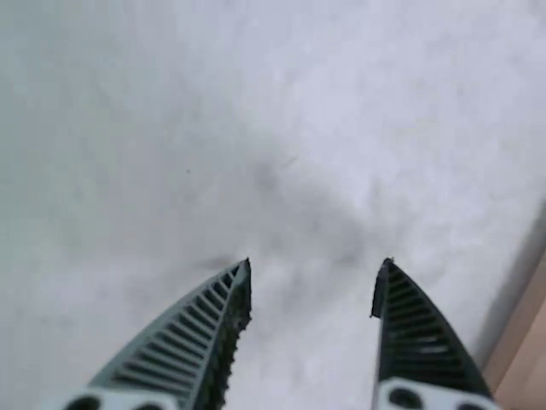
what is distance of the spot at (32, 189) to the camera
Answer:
Looks like 4.5 inches.
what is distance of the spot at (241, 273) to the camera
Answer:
Looks like 4.5 inches.
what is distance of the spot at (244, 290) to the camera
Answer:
Looks like 4.5 inches.
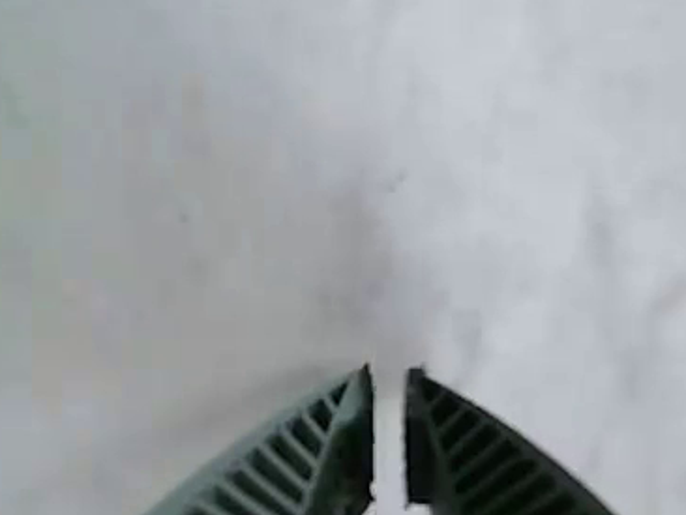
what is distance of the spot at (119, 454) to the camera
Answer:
Looks like 5.0 inches.
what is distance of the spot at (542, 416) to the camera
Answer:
Looks like 4.8 inches.
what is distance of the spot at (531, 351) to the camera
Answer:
Looks like 4.7 inches.
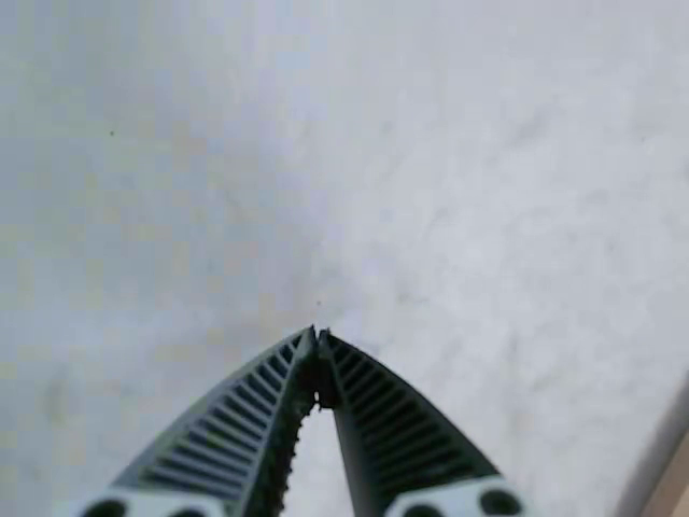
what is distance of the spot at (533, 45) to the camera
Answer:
Looks like 4.8 inches.
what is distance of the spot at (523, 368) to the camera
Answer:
Looks like 5.3 inches.
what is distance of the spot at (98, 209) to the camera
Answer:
Looks like 4.9 inches.
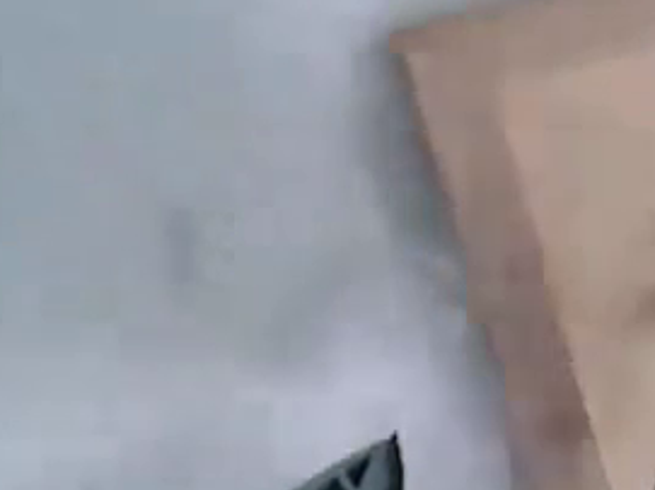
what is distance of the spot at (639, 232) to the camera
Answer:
Looks like 5.0 inches.
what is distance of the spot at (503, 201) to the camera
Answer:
Looks like 5.0 inches.
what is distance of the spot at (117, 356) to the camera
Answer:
Looks like 5.3 inches.
